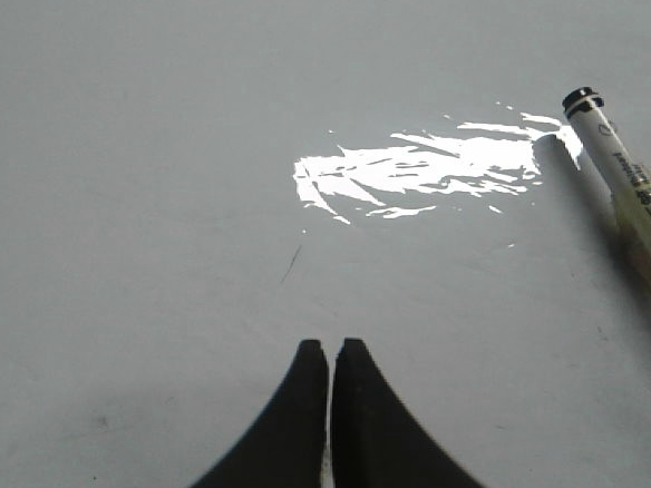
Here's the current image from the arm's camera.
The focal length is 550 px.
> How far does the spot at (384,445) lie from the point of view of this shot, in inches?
3.0 in
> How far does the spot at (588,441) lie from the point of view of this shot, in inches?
7.5 in
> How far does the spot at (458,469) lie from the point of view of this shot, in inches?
2.9 in
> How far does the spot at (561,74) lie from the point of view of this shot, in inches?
9.7 in
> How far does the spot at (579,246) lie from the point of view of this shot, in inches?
8.6 in
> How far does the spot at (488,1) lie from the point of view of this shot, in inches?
10.2 in
